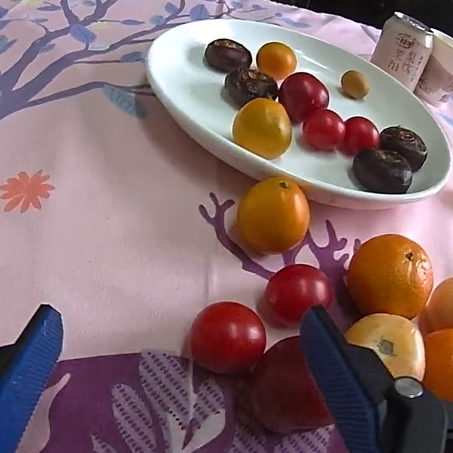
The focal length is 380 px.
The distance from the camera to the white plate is 289 millimeters.
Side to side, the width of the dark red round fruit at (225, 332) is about 31 millimeters.
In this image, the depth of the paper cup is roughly 342 millimeters.
